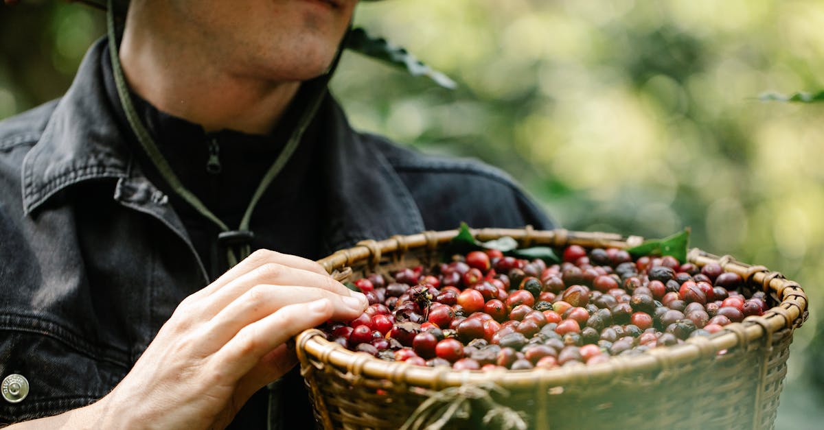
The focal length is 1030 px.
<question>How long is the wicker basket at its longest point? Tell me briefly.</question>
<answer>About 29.3cm, I think.</answer>
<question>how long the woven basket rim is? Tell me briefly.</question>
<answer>Probably 31.2cm.</answer>
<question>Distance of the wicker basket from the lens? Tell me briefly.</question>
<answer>Depth: 60.2cm.</answer>
